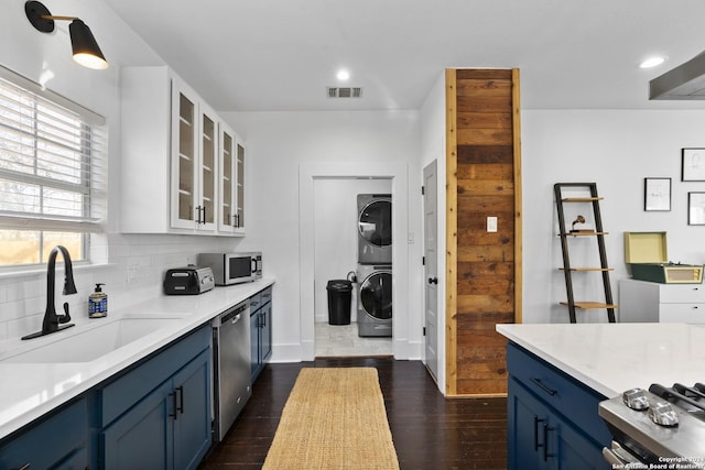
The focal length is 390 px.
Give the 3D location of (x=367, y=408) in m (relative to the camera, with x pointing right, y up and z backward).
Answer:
(0.11, -1.28, -2.85)

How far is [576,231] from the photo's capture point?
3.86 m

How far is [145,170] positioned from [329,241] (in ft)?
12.4

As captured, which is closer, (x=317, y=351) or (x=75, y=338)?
(x=75, y=338)

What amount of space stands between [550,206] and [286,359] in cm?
321

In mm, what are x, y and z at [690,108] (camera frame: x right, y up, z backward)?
(3604, 1352, -4125)

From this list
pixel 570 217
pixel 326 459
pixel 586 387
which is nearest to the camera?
pixel 586 387

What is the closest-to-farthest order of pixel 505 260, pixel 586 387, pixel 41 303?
pixel 586 387, pixel 41 303, pixel 505 260

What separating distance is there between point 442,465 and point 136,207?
2.33 metres

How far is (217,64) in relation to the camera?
10.0ft

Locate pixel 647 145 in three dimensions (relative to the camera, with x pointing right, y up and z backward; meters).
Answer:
(3.17, 0.96, -4.16)

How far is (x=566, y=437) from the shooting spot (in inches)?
48.3

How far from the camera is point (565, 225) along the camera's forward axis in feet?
13.4

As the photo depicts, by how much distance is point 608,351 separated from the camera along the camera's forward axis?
1304 millimetres

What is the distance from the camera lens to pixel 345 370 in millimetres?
3697

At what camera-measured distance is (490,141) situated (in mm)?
3086

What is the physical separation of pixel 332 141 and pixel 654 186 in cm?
350

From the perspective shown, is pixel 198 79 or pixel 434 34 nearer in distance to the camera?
pixel 434 34

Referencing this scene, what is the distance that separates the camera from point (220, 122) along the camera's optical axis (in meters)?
3.23

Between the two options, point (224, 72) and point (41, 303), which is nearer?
point (41, 303)

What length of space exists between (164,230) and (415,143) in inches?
107

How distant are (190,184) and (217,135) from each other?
0.67m

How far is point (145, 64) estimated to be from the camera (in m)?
2.71
